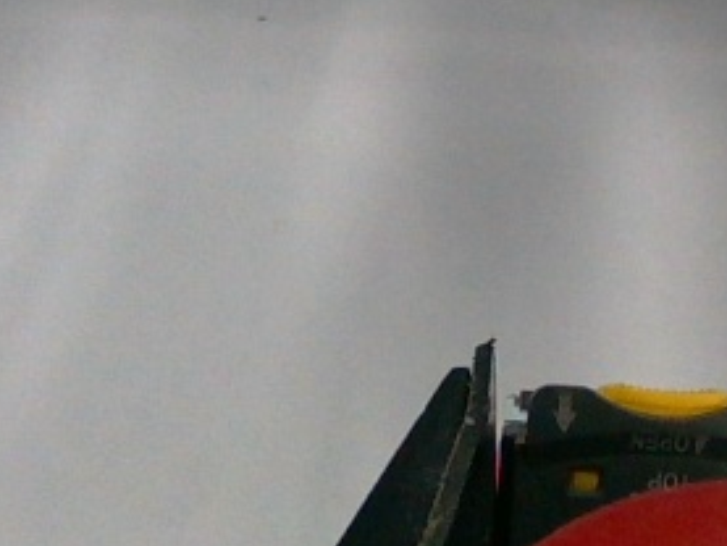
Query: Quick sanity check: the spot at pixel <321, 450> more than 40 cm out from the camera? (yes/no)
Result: no
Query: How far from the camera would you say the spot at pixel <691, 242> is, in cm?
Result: approx. 33.9 cm
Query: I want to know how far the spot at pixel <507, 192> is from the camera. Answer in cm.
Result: approx. 35.9 cm
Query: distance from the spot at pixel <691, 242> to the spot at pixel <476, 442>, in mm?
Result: approx. 275 mm
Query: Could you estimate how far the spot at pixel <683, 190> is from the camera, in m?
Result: approx. 0.350 m
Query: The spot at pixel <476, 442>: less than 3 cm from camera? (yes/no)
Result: no
